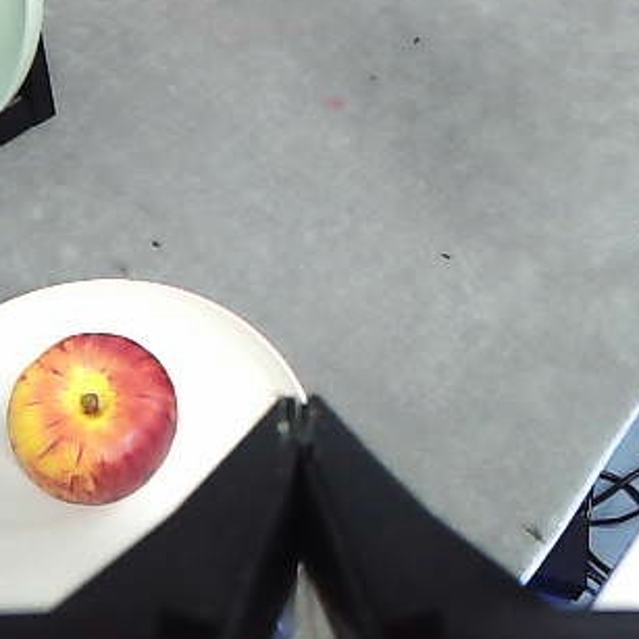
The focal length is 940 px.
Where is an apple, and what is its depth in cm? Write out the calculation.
Location: (90, 417)
Endpoints: (31, 479), (153, 357)
Span in pixels = sqrt((153 - 31)^2 + (479 - 357)^2) = 173 px
Actual span: about 7.5 cm
Depth = focal length * actual span / span in pixels = 940 * 7.5 / 173 = 40.8 cm
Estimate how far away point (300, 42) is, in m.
0.640
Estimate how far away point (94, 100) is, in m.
0.591
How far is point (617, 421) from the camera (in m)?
0.483
